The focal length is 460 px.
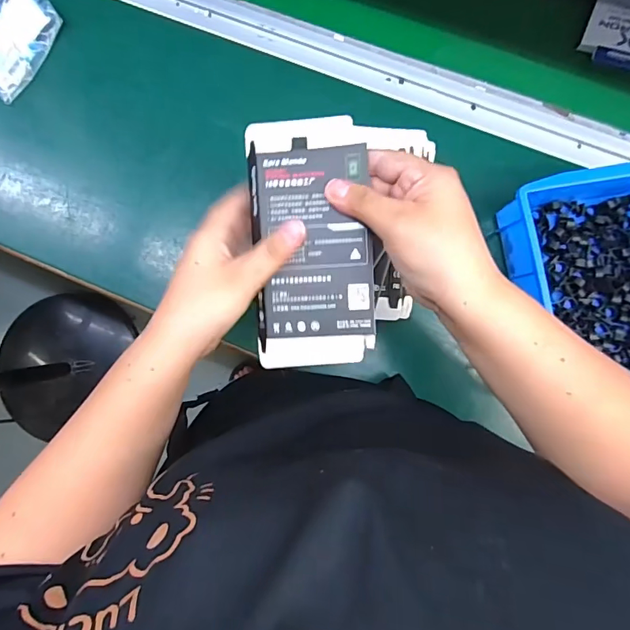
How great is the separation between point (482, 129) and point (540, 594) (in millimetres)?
432

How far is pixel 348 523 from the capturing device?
0.618ft

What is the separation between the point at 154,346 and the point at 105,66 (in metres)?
0.345

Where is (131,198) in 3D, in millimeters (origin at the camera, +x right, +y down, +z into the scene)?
(-191, -121, 445)

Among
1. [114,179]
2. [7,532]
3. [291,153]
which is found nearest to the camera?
[7,532]

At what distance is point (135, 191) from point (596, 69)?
0.472 m

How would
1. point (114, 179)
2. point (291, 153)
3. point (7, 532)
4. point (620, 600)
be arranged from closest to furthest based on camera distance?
1. point (620, 600)
2. point (7, 532)
3. point (291, 153)
4. point (114, 179)

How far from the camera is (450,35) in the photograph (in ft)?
1.573

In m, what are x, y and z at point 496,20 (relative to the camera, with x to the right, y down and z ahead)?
(0.176, -0.296, 0.473)

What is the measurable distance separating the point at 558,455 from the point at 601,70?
15.51 inches

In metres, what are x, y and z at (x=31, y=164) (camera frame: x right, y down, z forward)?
(-0.298, -0.159, 0.438)

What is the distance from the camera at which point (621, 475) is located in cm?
27.5

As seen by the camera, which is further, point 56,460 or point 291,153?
point 291,153

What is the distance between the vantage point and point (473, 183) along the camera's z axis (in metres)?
0.493

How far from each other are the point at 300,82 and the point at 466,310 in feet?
1.028

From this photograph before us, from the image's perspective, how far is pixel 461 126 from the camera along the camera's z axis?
18.87 inches

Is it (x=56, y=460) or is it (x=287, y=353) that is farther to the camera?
(x=287, y=353)

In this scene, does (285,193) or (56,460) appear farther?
(285,193)

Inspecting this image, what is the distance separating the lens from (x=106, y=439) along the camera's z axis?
0.270 metres

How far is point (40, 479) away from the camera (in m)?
0.267

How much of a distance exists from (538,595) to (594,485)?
0.149 m

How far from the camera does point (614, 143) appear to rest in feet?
1.576

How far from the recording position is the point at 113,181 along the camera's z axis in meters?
0.444
